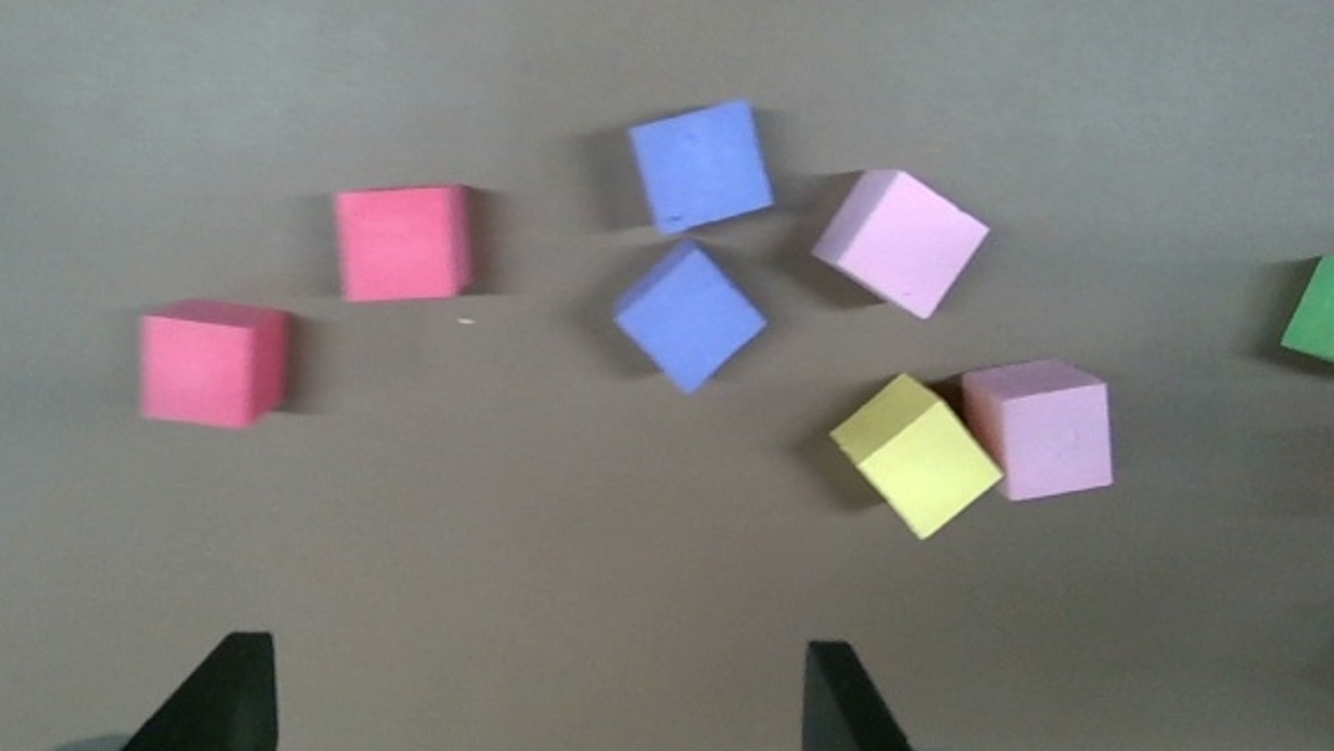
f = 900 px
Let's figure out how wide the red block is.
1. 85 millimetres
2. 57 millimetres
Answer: 1
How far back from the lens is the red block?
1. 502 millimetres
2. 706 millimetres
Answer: 1
